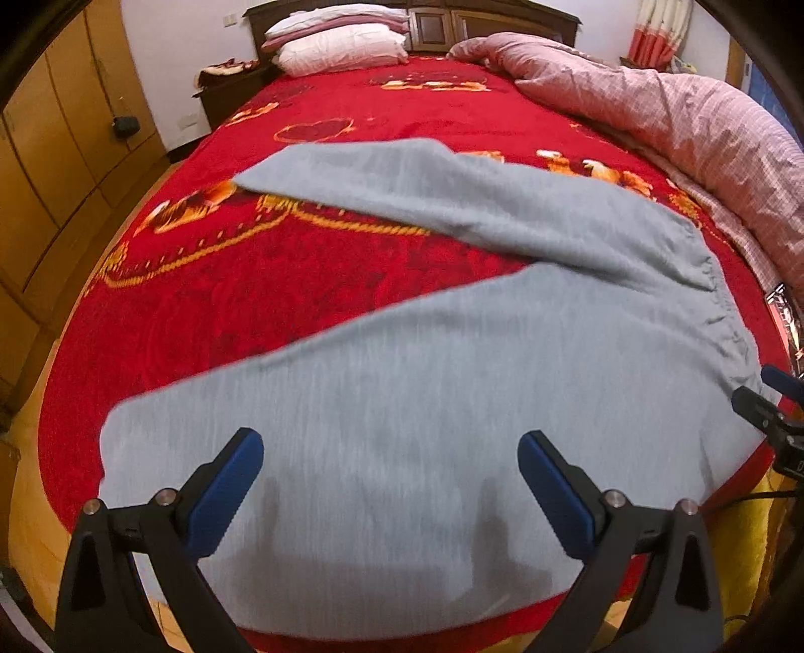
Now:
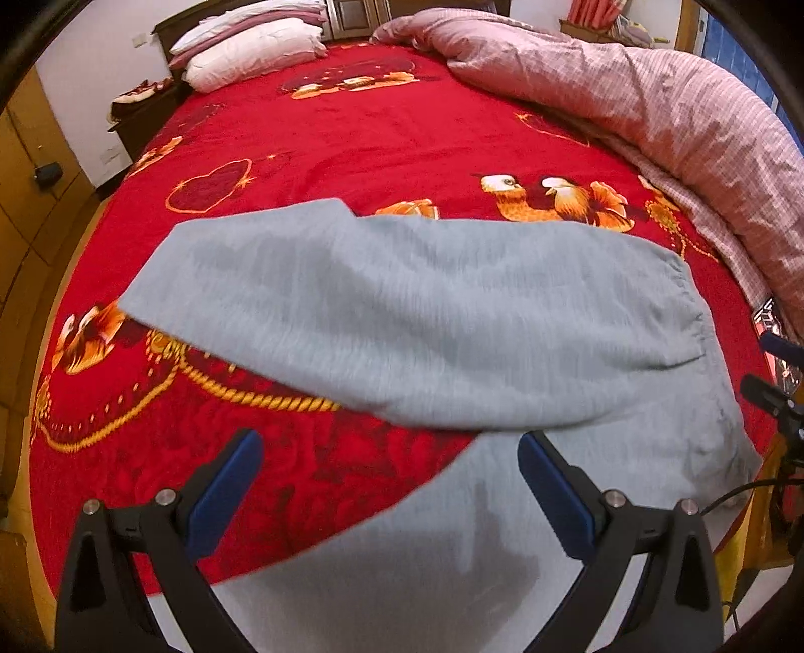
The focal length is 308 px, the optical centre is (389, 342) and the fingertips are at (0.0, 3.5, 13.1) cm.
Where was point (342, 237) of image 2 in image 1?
[437, 152]
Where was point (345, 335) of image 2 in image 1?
[438, 198]
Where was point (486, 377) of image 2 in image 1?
[539, 224]
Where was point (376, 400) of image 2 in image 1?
[461, 223]
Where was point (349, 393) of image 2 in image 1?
[441, 220]
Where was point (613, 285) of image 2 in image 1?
[633, 215]
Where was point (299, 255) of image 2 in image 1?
[406, 156]
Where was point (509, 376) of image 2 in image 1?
[556, 226]
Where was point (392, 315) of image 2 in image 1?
[474, 185]
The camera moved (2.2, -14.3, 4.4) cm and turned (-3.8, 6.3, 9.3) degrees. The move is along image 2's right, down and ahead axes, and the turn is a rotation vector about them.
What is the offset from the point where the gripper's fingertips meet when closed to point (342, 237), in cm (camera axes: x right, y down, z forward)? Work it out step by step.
In image 1: (437, 152)
Lens distortion: too large to triangulate
Estimated depth ≈ 22.6 cm
Right of the camera ≈ -3.6 cm
Down from the camera ≈ -8.0 cm
Offset = (right, down, depth) − fingertips = (-3.6, -8.0, 22.6) − (0.0, 3.5, 13.1) = (-3.6, -11.5, 9.5) cm
Would the fingertips close on that exact spot? no
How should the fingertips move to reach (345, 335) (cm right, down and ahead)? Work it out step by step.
In image 1: (438, 198)
Lens distortion: too large to triangulate
Estimated depth ≈ 19.6 cm
Right of the camera = (x − centre x) × depth / focal length = (345 − 389) × 19.6 / 308 = -2.8 cm
Down from the camera = (y − centre y) × depth / focal length = (335 − 342) × 19.6 / 308 = -0.4 cm
Offset = (right, down, depth) − fingertips = (-2.8, -0.4, 19.6) − (0.0, 3.5, 13.1) = (-2.8, -3.9, 6.5) cm
Would the fingertips close on that exact spot? no
